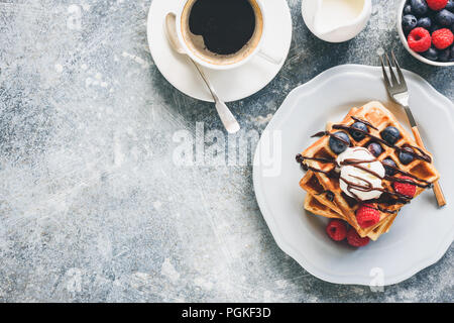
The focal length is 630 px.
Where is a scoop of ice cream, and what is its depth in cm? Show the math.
Position in the image: (360, 174)
Endpoints: (348, 148), (371, 199)
Size in the image = sqrt((371 - 348)^2 + (199 - 148)^2) = 56 px
True size ≈ 5.7 cm
Distance = focal length * true size / size in the image = 630 * 5.7 / 56 = 64.1 cm
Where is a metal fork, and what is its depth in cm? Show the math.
Position in the image: (403, 101)
Endpoints: (384, 55), (443, 204)
Size in the image = sqrt((443 - 384)^2 + (204 - 55)^2) = 160 px
True size ≈ 17.5 cm
Distance = focal length * true size / size in the image = 630 * 17.5 / 160 = 68.9 cm
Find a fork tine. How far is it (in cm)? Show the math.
Position in the image: (399, 70)
Endpoints: (391, 50), (406, 86)
Size in the image = sqrt((406 - 391)^2 + (86 - 50)^2) = 39 px
True size ≈ 4.1 cm
Distance = focal length * true size / size in the image = 630 * 4.1 / 39 = 66.2 cm
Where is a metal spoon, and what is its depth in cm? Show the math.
Position in the image: (218, 102)
Endpoints: (165, 16), (236, 131)
Size in the image = sqrt((236 - 165)^2 + (131 - 16)^2) = 135 px
True size ≈ 14.7 cm
Distance = focal length * true size / size in the image = 630 * 14.7 / 135 = 68.6 cm
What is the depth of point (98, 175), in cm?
72.9
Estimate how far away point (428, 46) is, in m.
0.668
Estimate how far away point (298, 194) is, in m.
0.699
